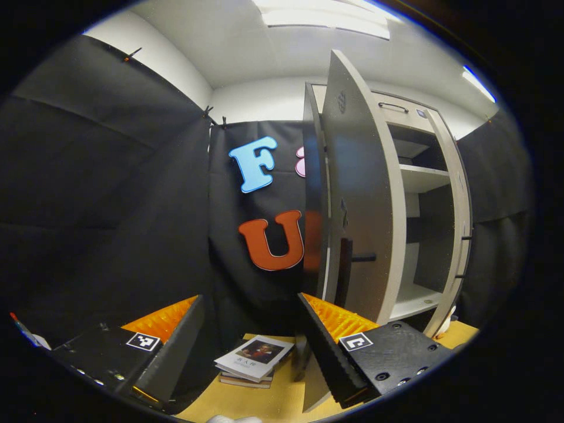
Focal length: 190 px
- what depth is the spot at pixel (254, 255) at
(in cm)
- The spot at pixel (254, 255) sits about 98.4 centimeters away.
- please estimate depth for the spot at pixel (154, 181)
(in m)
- Looks like 0.576 meters.
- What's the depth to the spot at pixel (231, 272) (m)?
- About 0.954 meters from the camera.
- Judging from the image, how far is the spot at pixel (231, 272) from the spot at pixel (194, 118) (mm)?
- 951 millimeters
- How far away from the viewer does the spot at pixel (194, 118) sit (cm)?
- About 77.9 centimeters from the camera.
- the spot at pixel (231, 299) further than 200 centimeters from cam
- No
